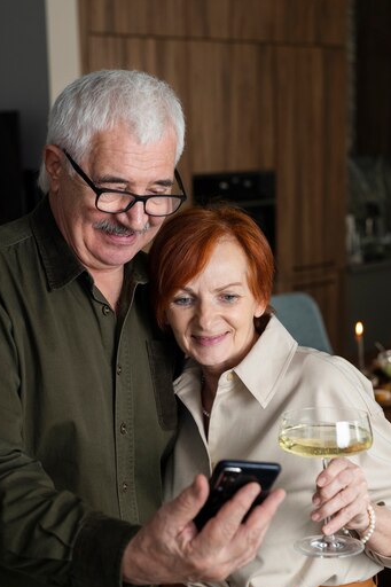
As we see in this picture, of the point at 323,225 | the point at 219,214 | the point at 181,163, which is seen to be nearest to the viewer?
the point at 219,214

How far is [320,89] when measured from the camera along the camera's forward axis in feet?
18.8

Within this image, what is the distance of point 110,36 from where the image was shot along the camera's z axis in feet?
15.1

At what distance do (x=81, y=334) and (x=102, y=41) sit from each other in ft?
10.4

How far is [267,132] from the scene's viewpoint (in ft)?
17.9

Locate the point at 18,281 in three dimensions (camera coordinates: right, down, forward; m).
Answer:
(-0.28, -0.02, 1.61)

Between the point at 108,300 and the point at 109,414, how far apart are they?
0.69ft

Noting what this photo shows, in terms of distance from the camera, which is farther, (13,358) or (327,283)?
(327,283)

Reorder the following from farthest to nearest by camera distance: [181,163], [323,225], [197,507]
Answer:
[323,225]
[181,163]
[197,507]

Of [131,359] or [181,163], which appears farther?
[181,163]

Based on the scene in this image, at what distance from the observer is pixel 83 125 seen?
1.61m

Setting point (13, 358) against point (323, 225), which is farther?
point (323, 225)

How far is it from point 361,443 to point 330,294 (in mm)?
4327

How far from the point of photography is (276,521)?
174cm

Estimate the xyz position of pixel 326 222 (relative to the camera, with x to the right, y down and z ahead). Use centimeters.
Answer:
(76, -41, 585)

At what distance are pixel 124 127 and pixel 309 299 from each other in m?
2.27

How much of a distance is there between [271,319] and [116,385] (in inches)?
14.1

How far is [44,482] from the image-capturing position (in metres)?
1.42

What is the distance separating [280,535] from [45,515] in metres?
0.52

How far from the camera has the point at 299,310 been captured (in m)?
3.74

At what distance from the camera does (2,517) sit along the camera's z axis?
4.56ft

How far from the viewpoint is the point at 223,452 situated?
1.80 metres

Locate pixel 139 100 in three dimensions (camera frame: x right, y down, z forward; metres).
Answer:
(-0.09, -0.31, 1.61)
